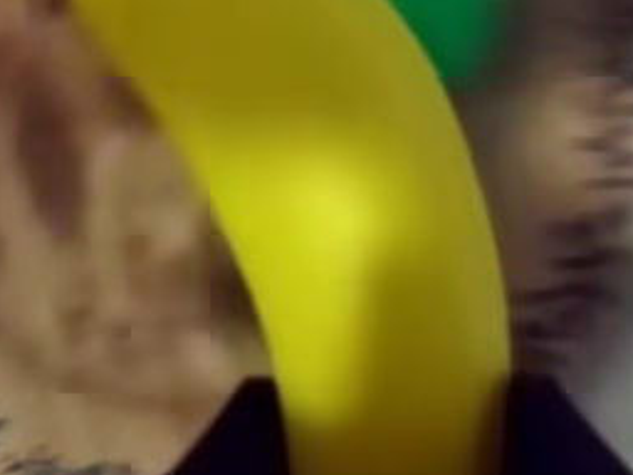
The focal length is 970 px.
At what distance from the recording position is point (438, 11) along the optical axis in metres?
0.24

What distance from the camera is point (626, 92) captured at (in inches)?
10.77

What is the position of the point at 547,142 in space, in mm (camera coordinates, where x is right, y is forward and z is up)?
(69, 280, 28)

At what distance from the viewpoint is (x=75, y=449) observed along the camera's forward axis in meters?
0.31

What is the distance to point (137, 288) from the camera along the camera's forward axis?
1.004 ft

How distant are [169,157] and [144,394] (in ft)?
0.25

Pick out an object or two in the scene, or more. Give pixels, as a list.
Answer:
- smooth curved yellow banana [317,206]

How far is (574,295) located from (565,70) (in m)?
0.07

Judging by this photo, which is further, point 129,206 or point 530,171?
point 129,206

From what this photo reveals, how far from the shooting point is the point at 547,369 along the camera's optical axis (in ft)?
0.92

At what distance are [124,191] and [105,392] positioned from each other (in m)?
0.07

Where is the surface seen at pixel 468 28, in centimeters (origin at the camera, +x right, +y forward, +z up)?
(3.9, 24.5, 5.5)

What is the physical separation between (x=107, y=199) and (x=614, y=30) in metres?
0.17

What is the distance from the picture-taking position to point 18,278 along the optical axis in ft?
1.02

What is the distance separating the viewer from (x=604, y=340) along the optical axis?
0.29 meters

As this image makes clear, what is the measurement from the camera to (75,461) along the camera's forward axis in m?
0.30

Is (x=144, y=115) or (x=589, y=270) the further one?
(x=144, y=115)
